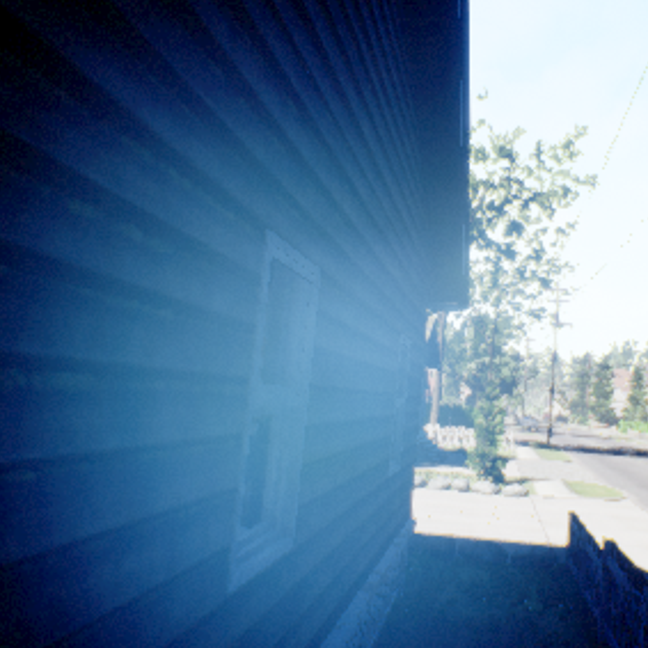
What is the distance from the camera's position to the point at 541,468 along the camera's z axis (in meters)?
32.8

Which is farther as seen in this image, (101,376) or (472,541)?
(472,541)

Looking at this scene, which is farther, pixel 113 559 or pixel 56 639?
pixel 113 559

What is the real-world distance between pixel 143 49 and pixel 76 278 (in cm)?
72

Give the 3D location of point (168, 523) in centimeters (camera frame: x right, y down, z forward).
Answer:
(-51, 68, 265)

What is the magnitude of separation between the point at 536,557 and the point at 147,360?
11776 mm

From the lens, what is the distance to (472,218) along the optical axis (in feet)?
140

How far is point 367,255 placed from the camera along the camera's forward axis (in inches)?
233

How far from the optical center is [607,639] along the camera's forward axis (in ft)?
27.1

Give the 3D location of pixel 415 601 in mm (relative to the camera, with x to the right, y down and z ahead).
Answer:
(1327, 3892, 10342)

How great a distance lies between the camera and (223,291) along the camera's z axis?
2961 mm

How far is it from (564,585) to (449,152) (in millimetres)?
7174

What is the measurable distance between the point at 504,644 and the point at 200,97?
8.05m

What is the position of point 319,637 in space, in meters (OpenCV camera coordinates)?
(0.00, 2.17, 5.22)

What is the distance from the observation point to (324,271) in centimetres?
453

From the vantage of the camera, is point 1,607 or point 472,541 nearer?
point 1,607

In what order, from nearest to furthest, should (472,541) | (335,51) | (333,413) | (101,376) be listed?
(101,376)
(335,51)
(333,413)
(472,541)

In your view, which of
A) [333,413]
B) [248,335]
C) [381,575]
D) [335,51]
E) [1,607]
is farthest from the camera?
[381,575]

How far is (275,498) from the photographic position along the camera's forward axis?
422 centimetres

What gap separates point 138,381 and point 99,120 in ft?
2.55

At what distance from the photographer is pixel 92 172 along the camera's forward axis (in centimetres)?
202

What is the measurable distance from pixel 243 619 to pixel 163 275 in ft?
6.15

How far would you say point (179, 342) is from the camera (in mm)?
2614
